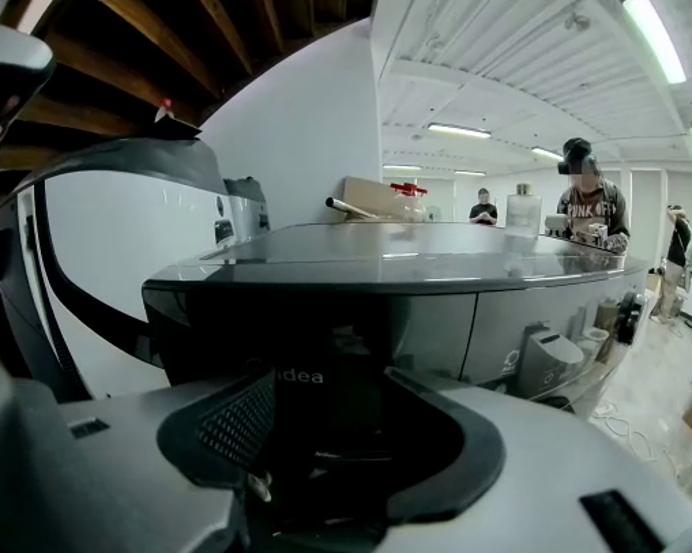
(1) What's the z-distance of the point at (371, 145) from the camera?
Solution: 1.358 meters
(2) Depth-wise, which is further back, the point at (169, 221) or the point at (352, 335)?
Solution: the point at (169, 221)
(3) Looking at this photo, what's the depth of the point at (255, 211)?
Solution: 0.997 meters
